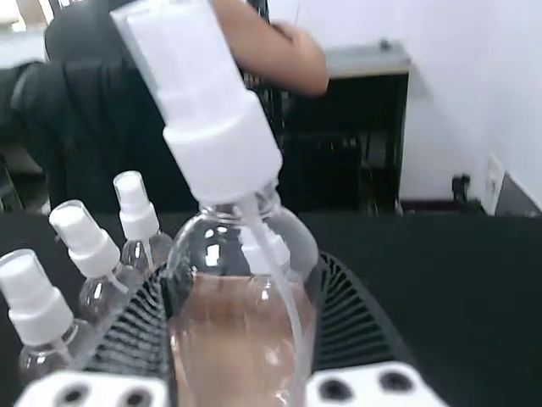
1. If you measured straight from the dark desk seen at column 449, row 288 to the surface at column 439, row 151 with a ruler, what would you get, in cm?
146.4 cm.
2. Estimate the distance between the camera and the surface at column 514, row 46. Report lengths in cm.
111.0 cm.
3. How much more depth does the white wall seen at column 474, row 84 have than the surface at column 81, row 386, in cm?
138.9 cm.
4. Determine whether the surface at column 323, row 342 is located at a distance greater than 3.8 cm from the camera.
Yep.
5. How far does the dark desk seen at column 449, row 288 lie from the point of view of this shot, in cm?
31.0 cm.
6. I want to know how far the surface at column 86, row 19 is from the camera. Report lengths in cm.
65.8 cm.
